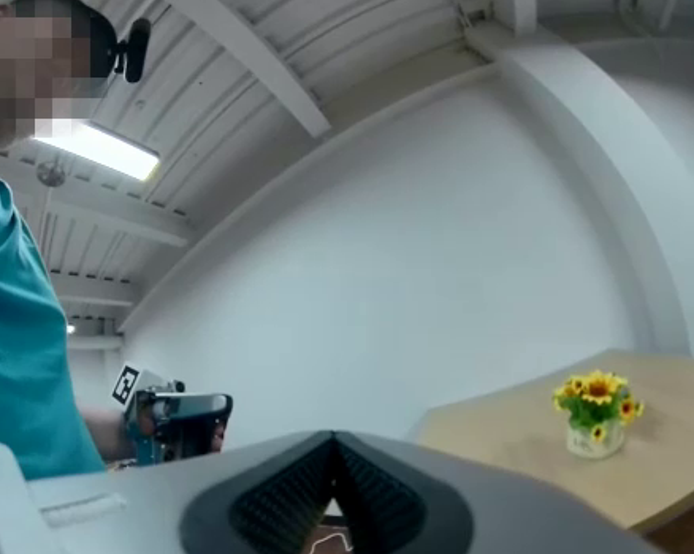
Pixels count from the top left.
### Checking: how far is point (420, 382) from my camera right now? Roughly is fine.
About 115 cm.

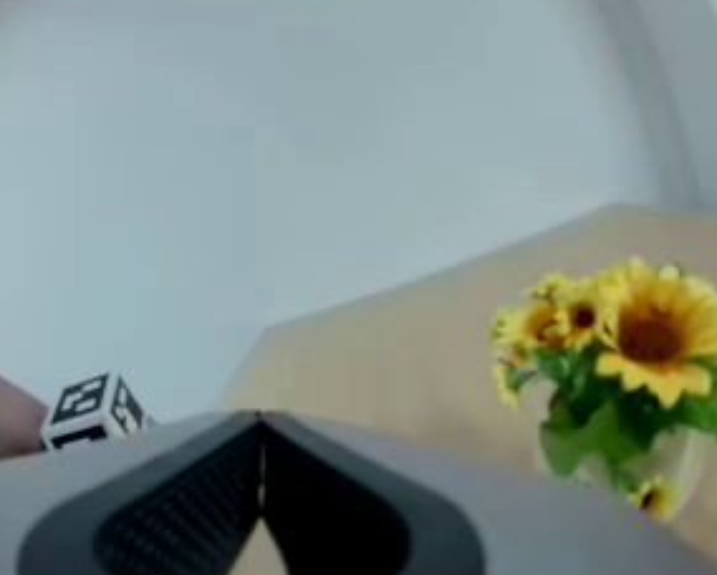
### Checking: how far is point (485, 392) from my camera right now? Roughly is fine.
About 50 cm.

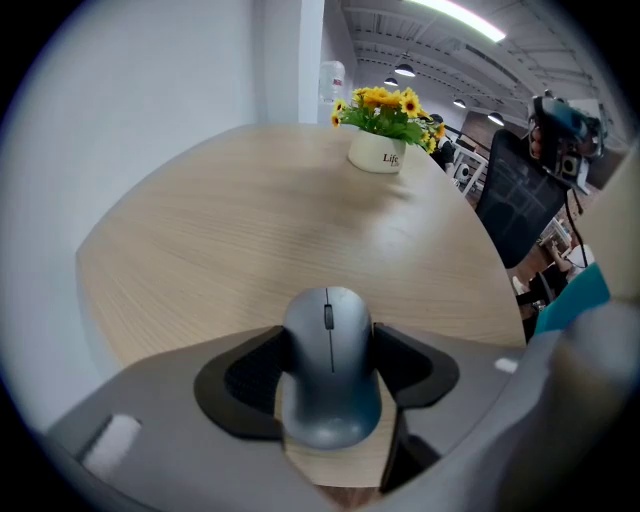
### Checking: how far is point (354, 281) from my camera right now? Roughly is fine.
About 14 cm.

